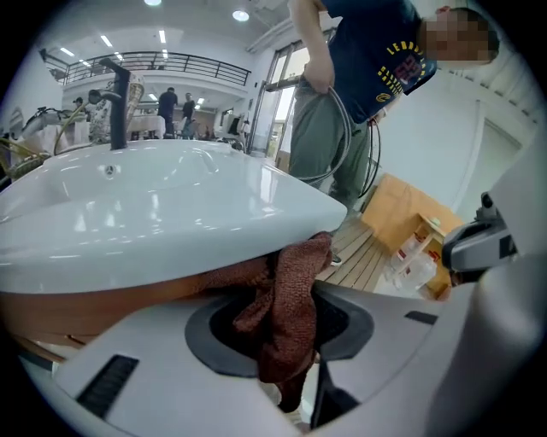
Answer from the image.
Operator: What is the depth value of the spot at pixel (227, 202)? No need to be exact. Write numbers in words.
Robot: ninety-four millimetres
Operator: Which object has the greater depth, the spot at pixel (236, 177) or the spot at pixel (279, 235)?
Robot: the spot at pixel (236, 177)
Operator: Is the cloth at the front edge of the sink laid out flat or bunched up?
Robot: Bunched up
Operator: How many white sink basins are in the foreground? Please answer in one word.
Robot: One
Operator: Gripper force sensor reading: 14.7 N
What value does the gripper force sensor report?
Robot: The gripper force sensor reports 14.7 N.
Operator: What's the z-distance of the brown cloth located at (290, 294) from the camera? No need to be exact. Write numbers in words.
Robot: seventy-six millimetres
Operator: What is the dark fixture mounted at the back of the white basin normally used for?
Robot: Dispensing water
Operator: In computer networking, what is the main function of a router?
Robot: Forwarding data between networks
